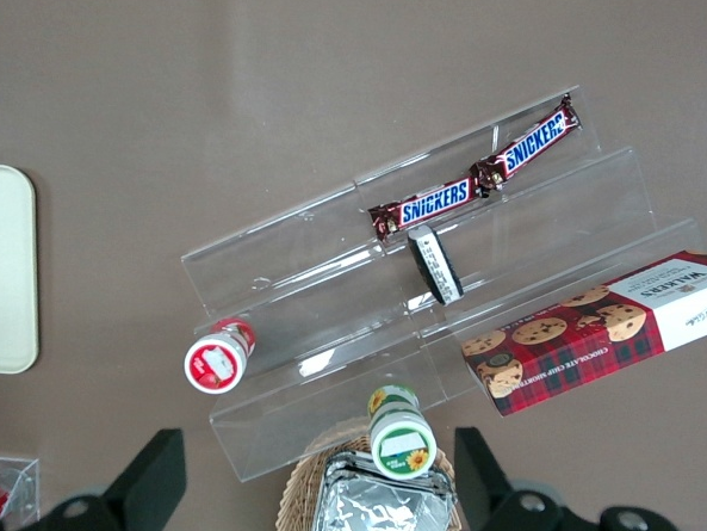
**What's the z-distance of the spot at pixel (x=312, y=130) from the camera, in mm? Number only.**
559

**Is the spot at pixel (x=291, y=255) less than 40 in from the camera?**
yes

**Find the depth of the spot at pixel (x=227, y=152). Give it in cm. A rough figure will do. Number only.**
56

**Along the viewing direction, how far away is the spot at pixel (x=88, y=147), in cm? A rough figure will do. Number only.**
56

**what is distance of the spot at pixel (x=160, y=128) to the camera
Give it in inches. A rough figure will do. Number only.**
22

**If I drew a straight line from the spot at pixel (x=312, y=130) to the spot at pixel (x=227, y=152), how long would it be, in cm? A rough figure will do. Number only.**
10

